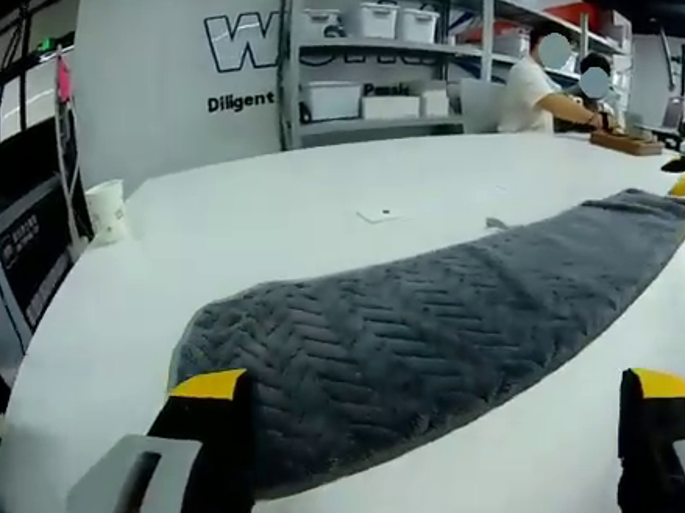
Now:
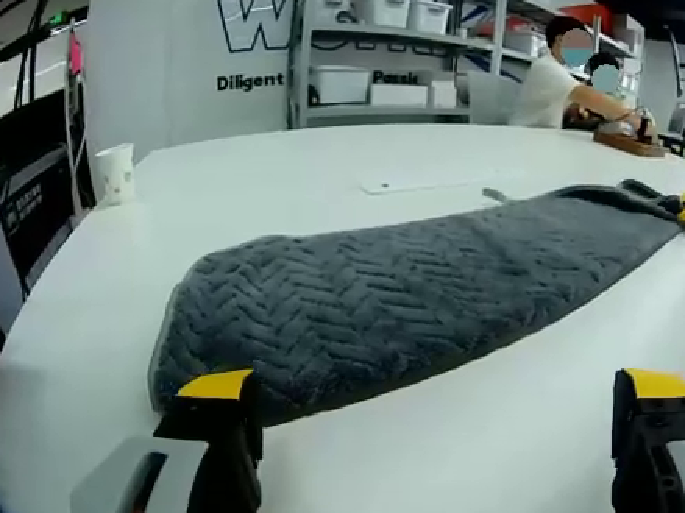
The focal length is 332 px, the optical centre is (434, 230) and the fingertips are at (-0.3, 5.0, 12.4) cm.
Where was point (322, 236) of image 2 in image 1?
[325, 277]
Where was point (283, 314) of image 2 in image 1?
[292, 374]
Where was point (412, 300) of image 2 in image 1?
[427, 349]
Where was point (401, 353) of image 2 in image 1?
[421, 413]
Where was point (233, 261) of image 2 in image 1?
[234, 311]
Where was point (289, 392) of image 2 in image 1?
[308, 464]
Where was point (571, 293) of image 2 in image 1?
[589, 325]
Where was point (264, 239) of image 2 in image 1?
[264, 286]
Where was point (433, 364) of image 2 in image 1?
[454, 419]
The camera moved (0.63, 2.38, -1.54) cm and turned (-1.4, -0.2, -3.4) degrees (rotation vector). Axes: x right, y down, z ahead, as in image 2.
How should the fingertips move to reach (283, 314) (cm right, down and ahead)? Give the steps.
Same point in image 1: (292, 374)
Lens distortion: too large to triangulate
Depth ≈ 19.1 cm
Right of the camera ≈ -9.6 cm
Down from the camera ≈ 5.3 cm
From the fingertips = (right, down, depth) - fingertips = (-9.6, 5.3, 19.1) - (-0.3, 5.0, 12.4) = (-9.3, 0.3, 6.7) cm
Between the fingers? no
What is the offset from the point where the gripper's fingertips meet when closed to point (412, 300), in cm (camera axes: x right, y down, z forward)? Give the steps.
Same point in image 1: (427, 349)
Lens distortion: too large to triangulate
Depth ≈ 22.1 cm
Right of the camera = (x - centre x) * depth / focal length = (412 - 434) * 22.1 / 332 = -1.5 cm
Down from the camera = (y - centre y) * depth / focal length = (300 - 230) * 22.1 / 332 = 4.7 cm
From the fingertips = (right, down, depth) - fingertips = (-1.5, 4.7, 22.1) - (-0.3, 5.0, 12.4) = (-1.2, -0.3, 9.7) cm
Between the fingers? no
